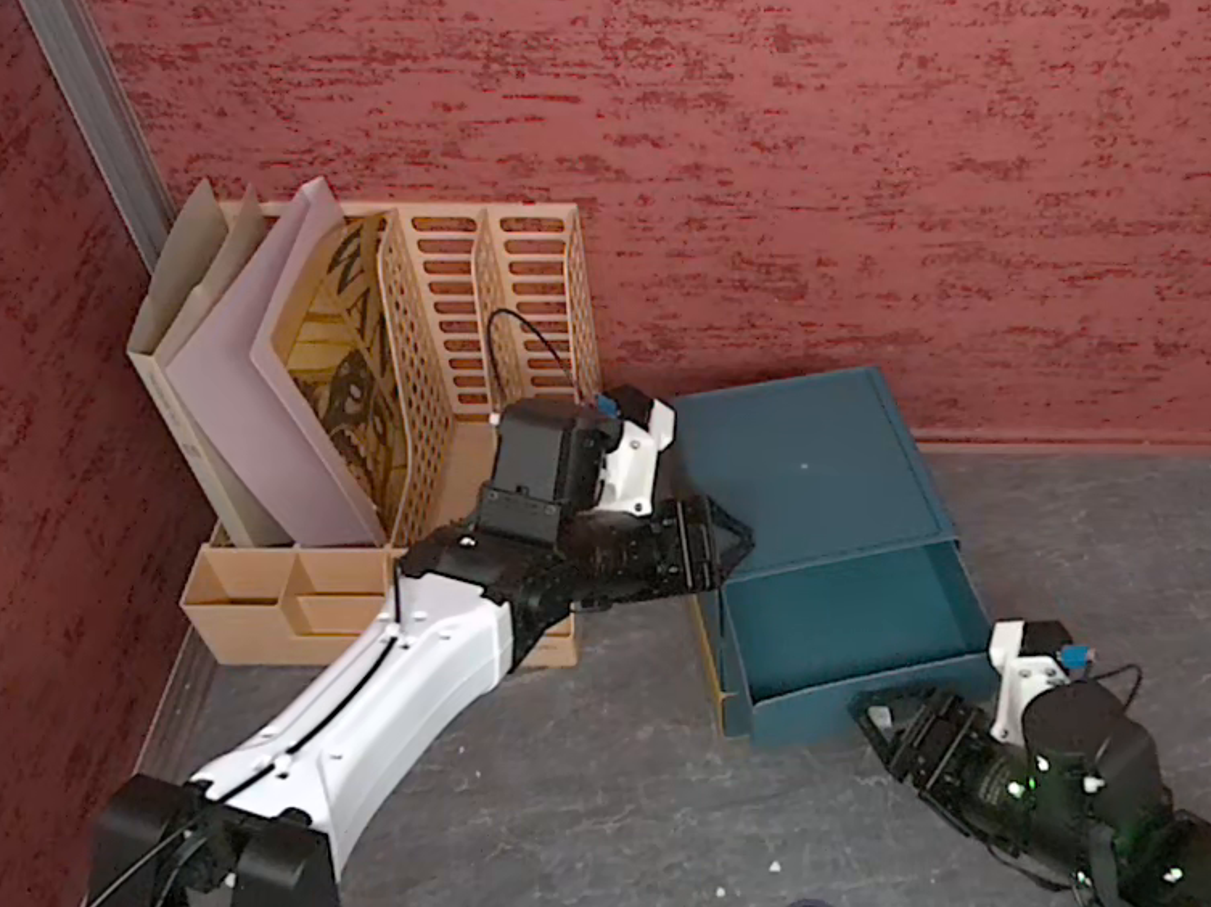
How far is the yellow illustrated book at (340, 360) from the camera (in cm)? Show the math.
Actual size: about 22.5 cm
Edge pixels: (326, 230), (353, 489)
Size in pixels = sqrt((353 - 326)^2 + (489 - 230)^2) = 260 px
Focal length: about 1160 px
Distance = focal length * actual size / size in pixels = 1160 * 22.5 / 260 = 100.4 cm
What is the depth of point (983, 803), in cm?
72.0
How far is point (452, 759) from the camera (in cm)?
100.2
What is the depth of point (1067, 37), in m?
0.924
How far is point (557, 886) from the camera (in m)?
0.927
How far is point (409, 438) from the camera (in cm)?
108.6
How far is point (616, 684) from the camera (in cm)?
104.8
